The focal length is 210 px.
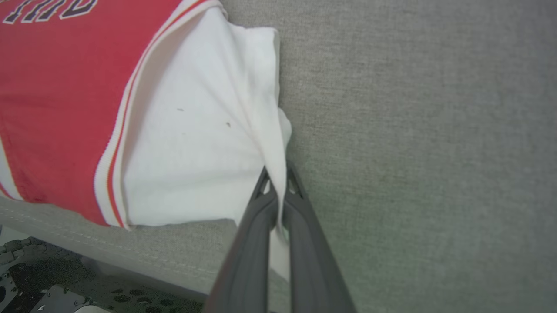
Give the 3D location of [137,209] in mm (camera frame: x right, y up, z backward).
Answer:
(-81, -32, -122)

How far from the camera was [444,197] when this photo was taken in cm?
10.4

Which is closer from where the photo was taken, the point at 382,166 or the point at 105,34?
the point at 382,166

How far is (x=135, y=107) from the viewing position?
4.68 inches

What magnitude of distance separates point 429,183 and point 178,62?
0.149m

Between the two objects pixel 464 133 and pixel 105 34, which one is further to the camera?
pixel 105 34

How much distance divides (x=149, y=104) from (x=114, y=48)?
5.2 cm

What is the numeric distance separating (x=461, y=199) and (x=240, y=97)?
0.396 feet

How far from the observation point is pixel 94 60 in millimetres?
134

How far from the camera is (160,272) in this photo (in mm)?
129

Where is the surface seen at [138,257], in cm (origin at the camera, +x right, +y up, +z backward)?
(-8.8, -6.5, -13.1)

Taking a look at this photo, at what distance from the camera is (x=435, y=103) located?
11.2 centimetres

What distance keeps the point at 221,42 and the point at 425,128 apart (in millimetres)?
116

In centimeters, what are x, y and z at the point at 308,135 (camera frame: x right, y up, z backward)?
(1.7, 1.0, -11.6)

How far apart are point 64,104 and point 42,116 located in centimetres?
2.1

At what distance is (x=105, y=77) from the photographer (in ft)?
0.428

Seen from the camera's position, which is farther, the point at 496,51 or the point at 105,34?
the point at 105,34

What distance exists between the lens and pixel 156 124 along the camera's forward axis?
11.9 centimetres

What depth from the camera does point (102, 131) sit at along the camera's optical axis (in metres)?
0.125

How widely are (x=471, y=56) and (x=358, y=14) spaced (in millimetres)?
68

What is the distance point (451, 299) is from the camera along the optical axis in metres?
0.101
